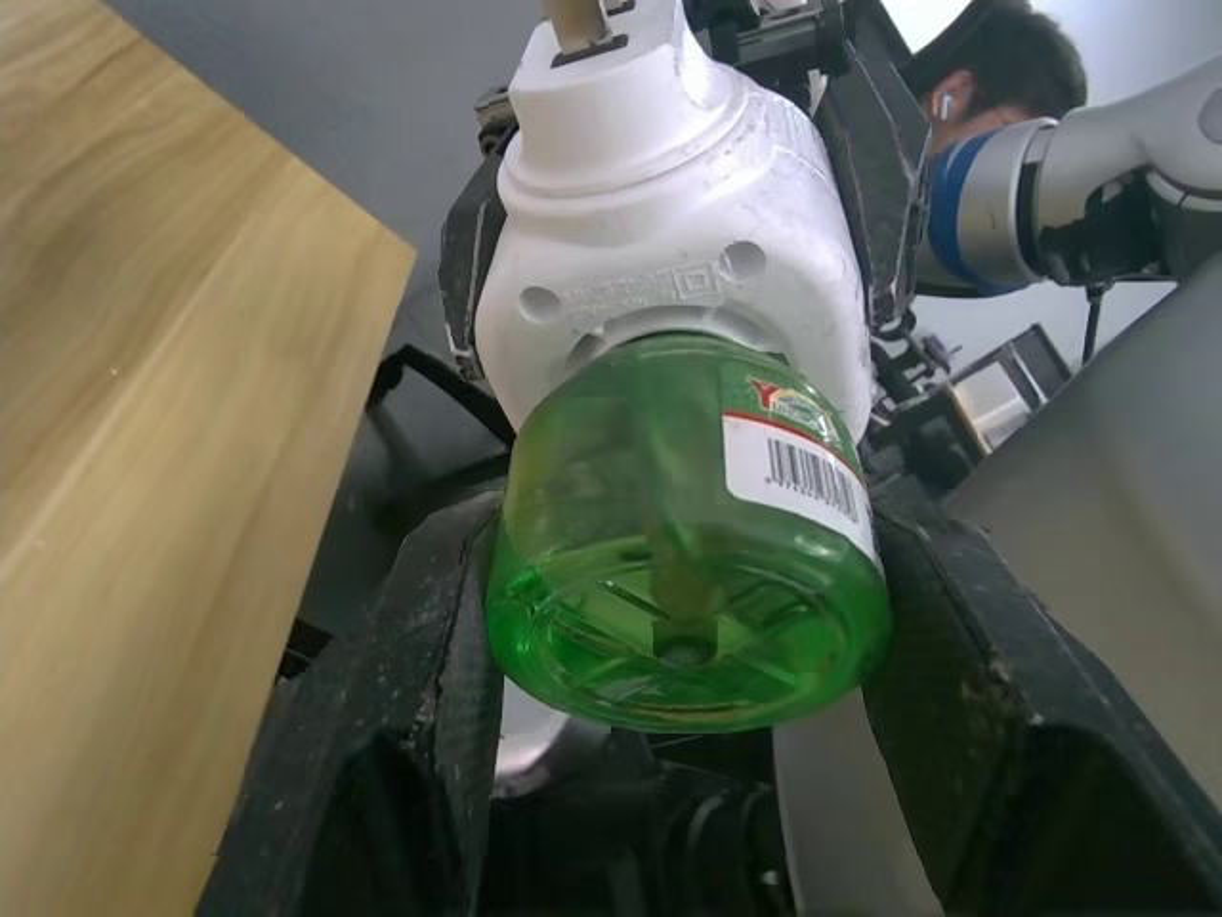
Grasp planning: width of the translucent green liquid bottle? Reply in plain English.
The width across the translucent green liquid bottle works out to 3.7 centimetres.
How much distance separates the camera from the translucent green liquid bottle? Reply in plain English.
The camera is separated from the translucent green liquid bottle by 7.0 centimetres.
